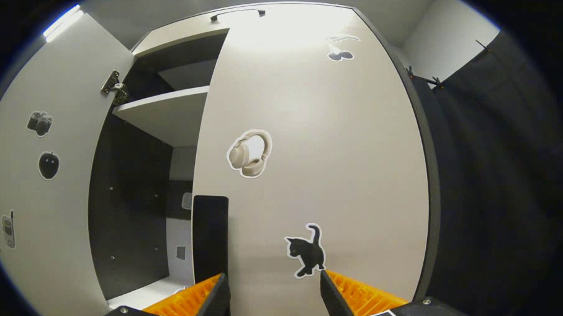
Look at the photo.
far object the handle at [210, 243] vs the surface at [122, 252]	the surface at [122, 252]
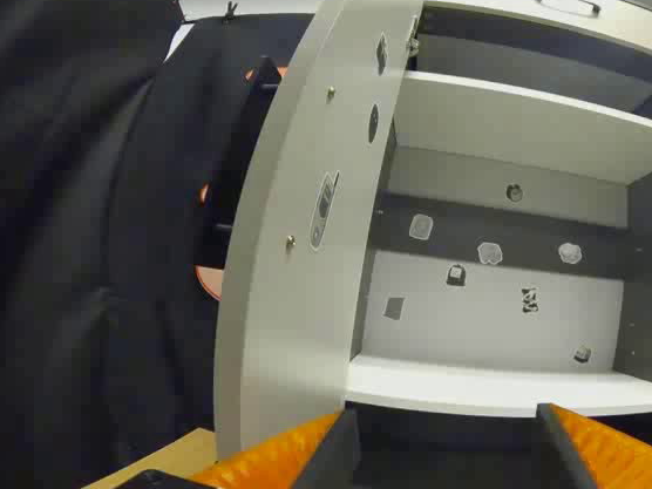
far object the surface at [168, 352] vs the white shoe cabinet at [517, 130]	the surface at [168, 352]
